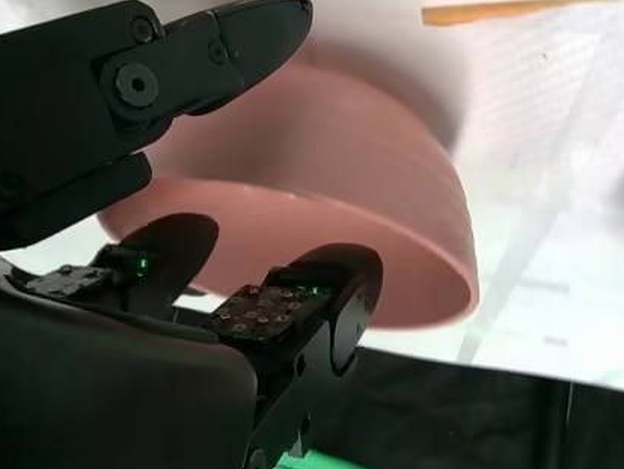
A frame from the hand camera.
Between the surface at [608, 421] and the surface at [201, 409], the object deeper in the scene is the surface at [608, 421].
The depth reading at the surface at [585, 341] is 0.38 m.
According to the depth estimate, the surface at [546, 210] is 0.24 m from the camera.
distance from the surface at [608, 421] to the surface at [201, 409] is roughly 0.70 m
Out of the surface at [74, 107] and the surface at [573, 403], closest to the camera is the surface at [74, 107].
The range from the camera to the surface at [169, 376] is 0.07 m.
